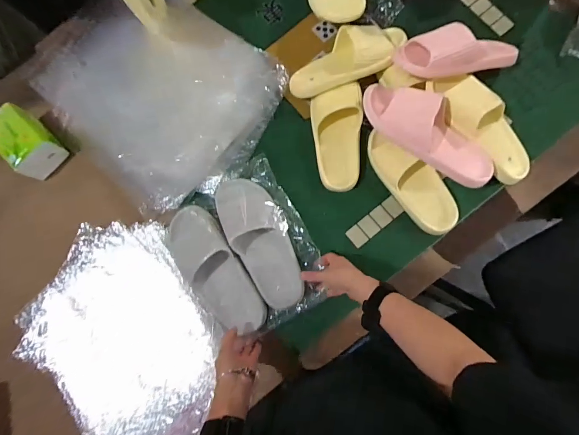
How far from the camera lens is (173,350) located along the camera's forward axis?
67.5cm

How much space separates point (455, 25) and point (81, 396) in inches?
39.34

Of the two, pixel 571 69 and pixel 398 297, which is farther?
pixel 571 69

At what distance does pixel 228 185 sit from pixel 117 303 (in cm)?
33.3

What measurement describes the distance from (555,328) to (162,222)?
105.0 cm

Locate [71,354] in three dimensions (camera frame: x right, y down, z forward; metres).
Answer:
(-0.438, 0.275, 0.697)

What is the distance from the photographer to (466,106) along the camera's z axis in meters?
0.631

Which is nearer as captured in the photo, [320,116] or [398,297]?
[398,297]

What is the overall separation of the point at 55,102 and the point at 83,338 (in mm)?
504

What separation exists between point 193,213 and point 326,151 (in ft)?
0.956

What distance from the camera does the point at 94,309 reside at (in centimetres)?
71.2

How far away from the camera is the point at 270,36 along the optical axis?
759 mm

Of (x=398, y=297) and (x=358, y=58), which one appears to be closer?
(x=398, y=297)

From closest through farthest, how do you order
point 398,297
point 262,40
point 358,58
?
point 398,297
point 358,58
point 262,40

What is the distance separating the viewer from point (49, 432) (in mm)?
1133

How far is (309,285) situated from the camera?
2.165 ft

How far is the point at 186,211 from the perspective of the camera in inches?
27.16

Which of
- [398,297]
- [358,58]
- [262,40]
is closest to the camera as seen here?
[398,297]

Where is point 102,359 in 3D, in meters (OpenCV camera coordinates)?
(-0.380, 0.288, 0.702)

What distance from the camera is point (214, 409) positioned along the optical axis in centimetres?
50.6

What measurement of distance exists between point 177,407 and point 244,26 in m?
0.799

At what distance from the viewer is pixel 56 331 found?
27.39 inches

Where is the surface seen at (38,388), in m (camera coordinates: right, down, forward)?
(-0.747, 0.508, 1.031)
